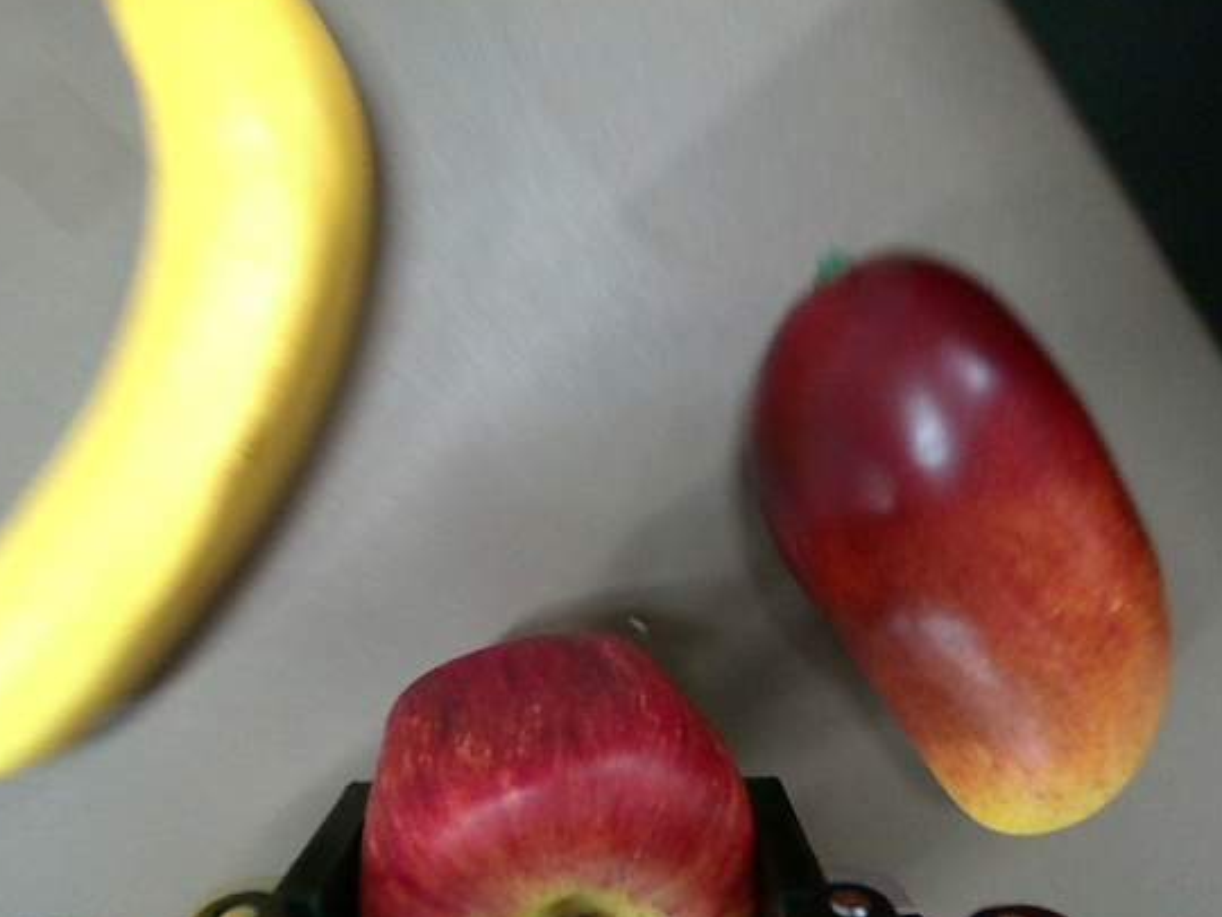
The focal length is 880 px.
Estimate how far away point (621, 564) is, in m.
0.203
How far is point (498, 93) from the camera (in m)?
0.191
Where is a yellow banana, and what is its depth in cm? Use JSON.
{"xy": [175, 422], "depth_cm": 16.1}
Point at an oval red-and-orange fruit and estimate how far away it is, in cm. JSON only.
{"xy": [953, 546], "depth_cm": 15.2}
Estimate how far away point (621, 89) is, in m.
0.192
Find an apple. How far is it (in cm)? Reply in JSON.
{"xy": [562, 809], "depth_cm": 12.8}
